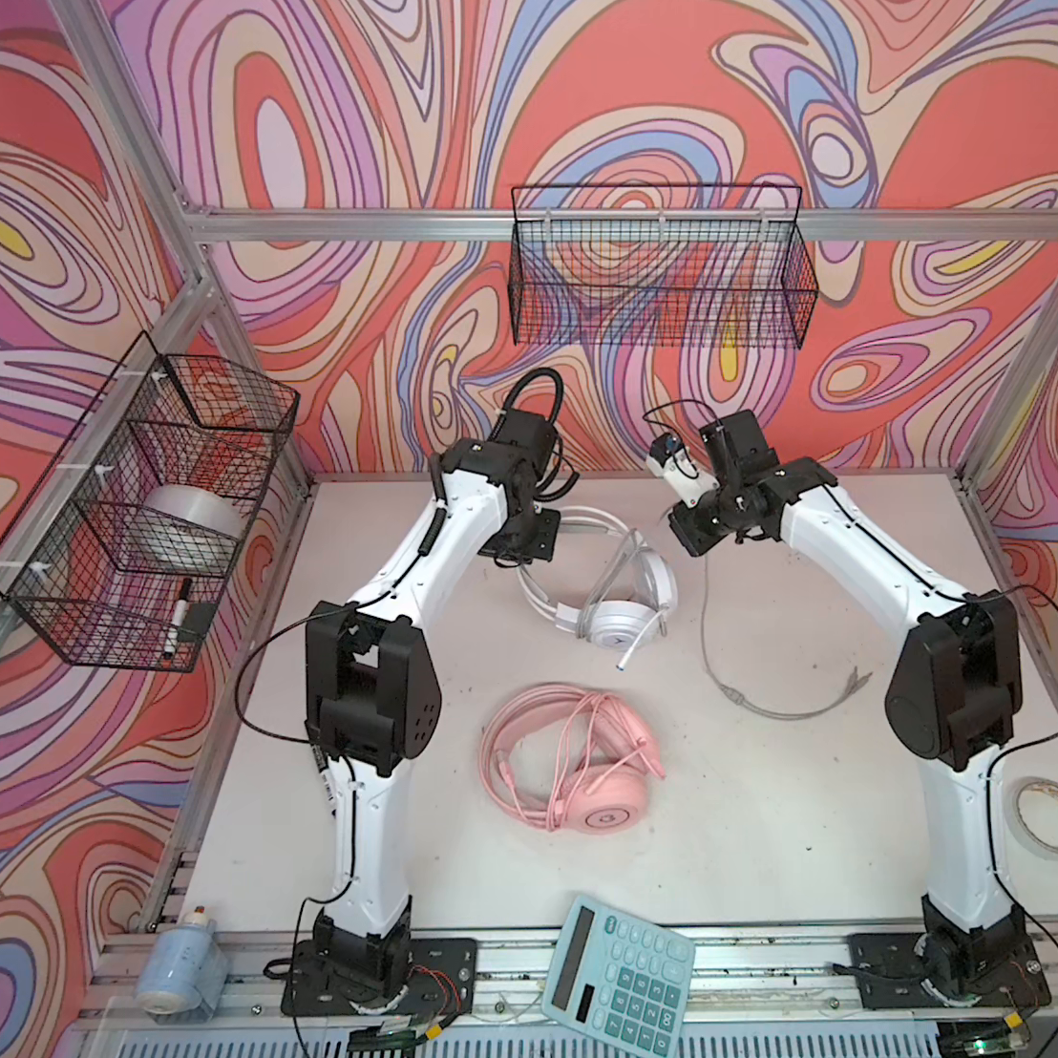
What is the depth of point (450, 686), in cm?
97.0
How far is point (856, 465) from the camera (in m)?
1.29
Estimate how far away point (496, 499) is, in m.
0.66
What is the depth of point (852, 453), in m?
1.27
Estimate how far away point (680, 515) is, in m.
0.85
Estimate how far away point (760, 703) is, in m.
0.96
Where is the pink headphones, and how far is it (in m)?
(620, 760), 0.773 m
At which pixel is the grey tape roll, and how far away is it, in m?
(176, 527), 0.714 m
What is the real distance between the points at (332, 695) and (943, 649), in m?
0.48
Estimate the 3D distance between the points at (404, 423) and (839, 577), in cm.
81.6
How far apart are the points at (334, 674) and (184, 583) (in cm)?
33.6
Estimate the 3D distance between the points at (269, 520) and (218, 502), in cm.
44.2
